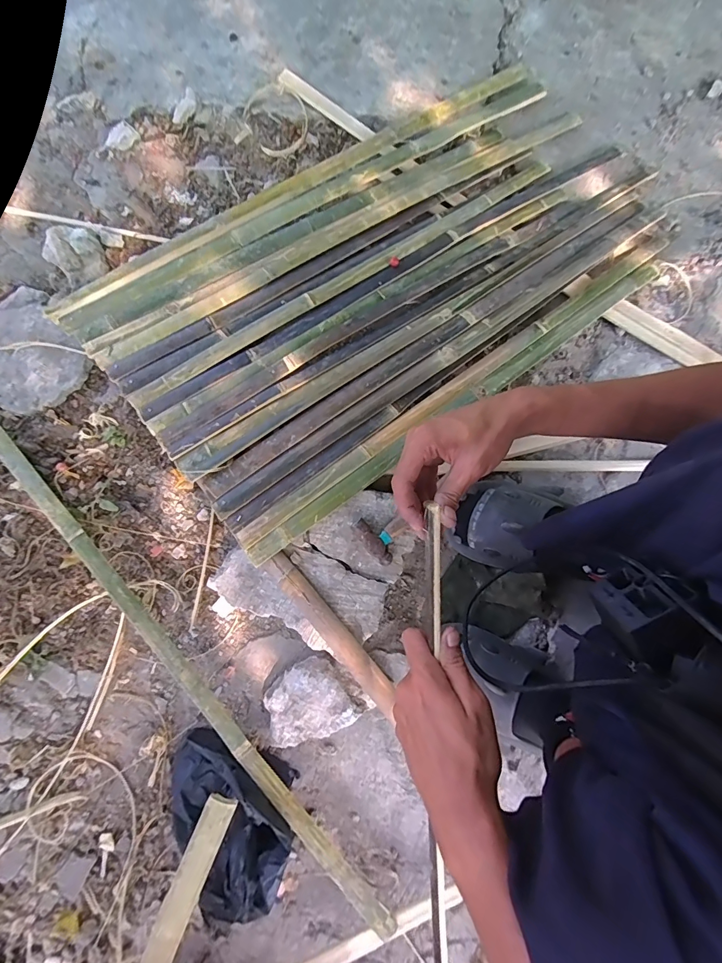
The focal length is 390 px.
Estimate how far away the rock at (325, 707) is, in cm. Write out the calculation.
Opposite edges: (271, 746), (354, 684)
Real span: about 15.5 cm
Span in pixels = sqrt((354 - 271)^2 + (746 - 684)^2) = 104 px
Distance = focal length * real span / span in pixels = 390 * 15.5 / 104 = 58.1 cm
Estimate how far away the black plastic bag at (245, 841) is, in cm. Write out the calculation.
Opposite edges: (195, 727), (262, 916)
Real span: about 27.8 cm
Span in pixels = sqrt((262 - 195)^2 + (916 - 727)^2) = 201 px
Distance = focal length * real span / span in pixels = 390 * 27.8 / 201 = 53.9 cm
